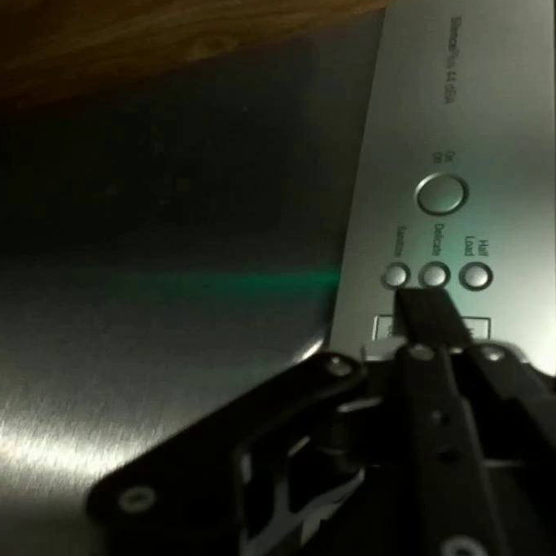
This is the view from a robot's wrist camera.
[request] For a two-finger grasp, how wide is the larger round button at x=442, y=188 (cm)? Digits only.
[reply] 2.2
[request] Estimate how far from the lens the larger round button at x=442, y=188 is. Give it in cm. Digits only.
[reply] 27.2
